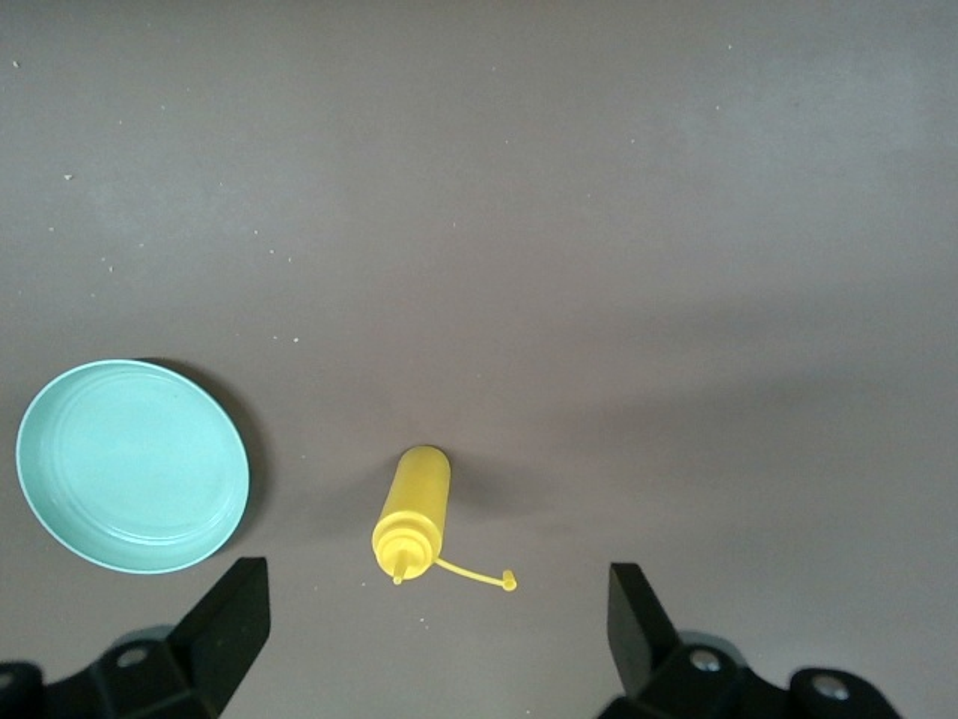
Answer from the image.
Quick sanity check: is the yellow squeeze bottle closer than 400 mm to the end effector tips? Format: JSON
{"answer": true}

